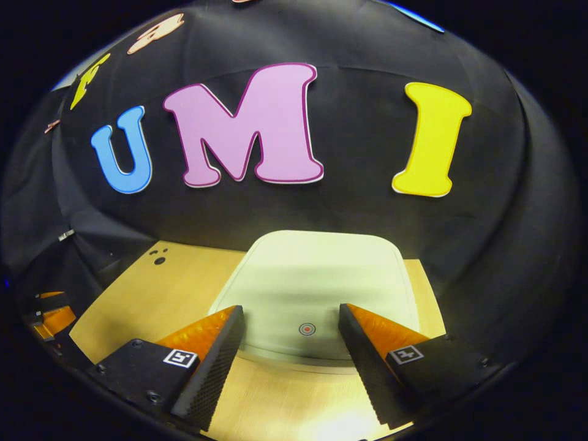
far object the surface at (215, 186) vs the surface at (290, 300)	surface at (215, 186)
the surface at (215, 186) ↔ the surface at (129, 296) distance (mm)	523
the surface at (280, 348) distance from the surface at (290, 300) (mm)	58
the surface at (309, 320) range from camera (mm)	155
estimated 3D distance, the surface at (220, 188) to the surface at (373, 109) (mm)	399
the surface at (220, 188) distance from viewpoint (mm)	460
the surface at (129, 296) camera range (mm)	435
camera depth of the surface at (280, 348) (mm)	130
